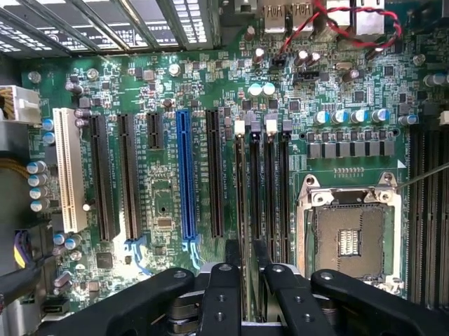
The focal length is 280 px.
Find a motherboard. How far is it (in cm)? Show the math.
Pixel: (177, 154)
Opposite edges: (48, 171), (409, 155)
Apparent span = sqrt((409 - 48)**2 + (171 - 155)**2) = 361 px
True span ~ 26.5 cm
Distance = focal length * true span / apparent span = 280 * 26.5 / 361 = 20.6 cm
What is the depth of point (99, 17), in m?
0.146
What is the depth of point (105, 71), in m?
0.197
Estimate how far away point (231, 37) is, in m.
0.193
